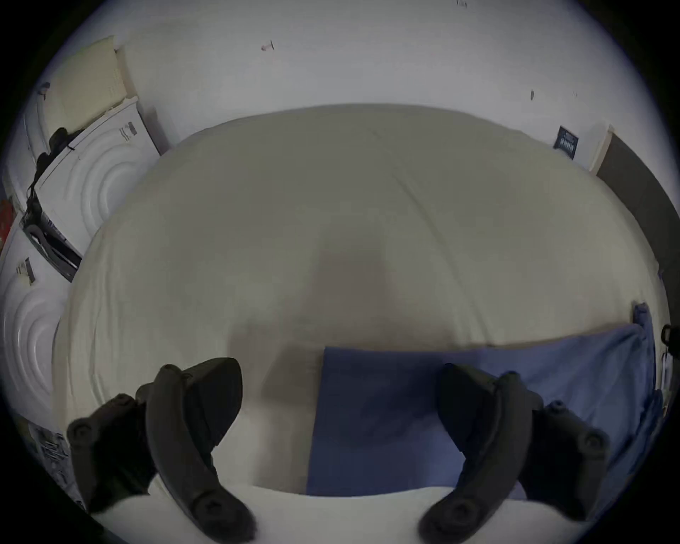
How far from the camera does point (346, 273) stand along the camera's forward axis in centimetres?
14.0

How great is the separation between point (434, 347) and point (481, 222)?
0.132 metres

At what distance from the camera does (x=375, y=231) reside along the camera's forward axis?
16.0cm

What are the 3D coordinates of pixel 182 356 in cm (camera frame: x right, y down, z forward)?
(-12.0, 6.3, 11.3)

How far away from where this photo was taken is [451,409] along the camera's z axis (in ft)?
0.225

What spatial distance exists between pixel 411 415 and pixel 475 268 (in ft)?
0.371

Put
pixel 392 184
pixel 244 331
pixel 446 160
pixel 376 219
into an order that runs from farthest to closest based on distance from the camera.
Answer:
pixel 446 160
pixel 392 184
pixel 376 219
pixel 244 331

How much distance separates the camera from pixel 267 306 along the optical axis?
131mm

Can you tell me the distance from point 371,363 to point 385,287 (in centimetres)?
5.0

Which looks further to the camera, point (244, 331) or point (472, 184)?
point (472, 184)

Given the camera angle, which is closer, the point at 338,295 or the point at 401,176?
the point at 338,295

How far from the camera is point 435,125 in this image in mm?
335

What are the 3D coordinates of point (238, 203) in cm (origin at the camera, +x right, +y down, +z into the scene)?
(-11.7, -8.0, 20.3)

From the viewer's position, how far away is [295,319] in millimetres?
125

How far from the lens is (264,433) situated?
0.087 m

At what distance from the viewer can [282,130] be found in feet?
1.166

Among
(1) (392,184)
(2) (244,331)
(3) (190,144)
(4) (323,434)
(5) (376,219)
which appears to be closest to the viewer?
(4) (323,434)

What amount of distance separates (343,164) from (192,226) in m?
0.200

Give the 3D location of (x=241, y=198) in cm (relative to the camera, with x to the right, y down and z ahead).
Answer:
(-11.7, -8.8, 20.9)

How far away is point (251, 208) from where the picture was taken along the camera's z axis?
0.193 metres

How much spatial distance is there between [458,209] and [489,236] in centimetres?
4.1

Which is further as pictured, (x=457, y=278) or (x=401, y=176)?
(x=401, y=176)

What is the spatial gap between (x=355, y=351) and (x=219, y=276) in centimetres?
12.4
